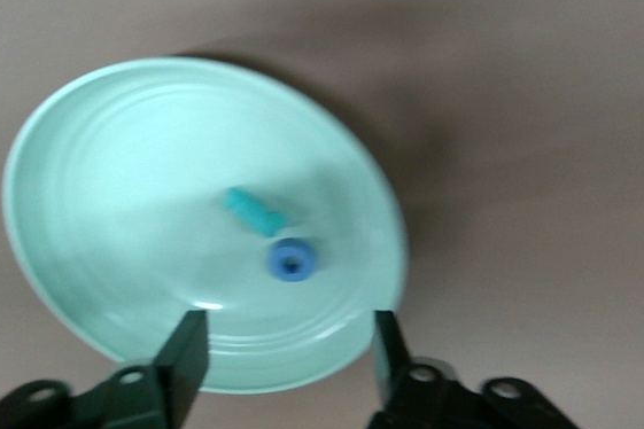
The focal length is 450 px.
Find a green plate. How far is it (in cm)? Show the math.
Pixel: (124, 164)
Opposite edges: (10, 156), (401, 288)
Span in the image = sqrt((401 - 10)^2 + (288 - 156)^2) = 413 px
True span: about 19.4 cm
Depth = focal length * true span / span in the image = 450 * 19.4 / 413 = 21.1 cm
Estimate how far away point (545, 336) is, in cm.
25.7
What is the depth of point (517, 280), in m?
0.243
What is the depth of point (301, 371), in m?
0.251
